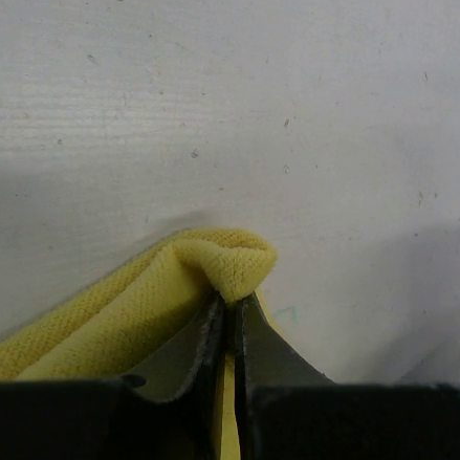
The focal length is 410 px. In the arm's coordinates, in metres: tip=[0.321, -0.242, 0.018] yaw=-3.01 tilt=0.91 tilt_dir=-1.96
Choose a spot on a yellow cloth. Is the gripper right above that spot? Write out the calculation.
Yellow cloth: pixel (118, 320)
Where the gripper would land: (220, 290)
Error right in the image ~ -0.042 m
Error up in the image ~ -0.003 m
Image right, in the arm's axes = (cos(yaw), sin(yaw)) = (cos(-3.01), sin(-3.01)) = (-0.991, -0.131)
Image up, in the arm's axes = (-sin(yaw), cos(yaw)) = (0.131, -0.991)
Move = error right * image right + error up * image up = -0.042 * (-0.991, -0.131) + (-0.003) * (0.131, -0.991) = (0.041, 0.008) m
New position = tip + move = (0.321, -0.242) + (0.041, 0.008) = (0.362, -0.234) m
Length of the move = sqrt(0.041**2 + 0.008**2) = 0.042 m
Lined up (within 0.02 m)? 0.042 >= 0.02, so no
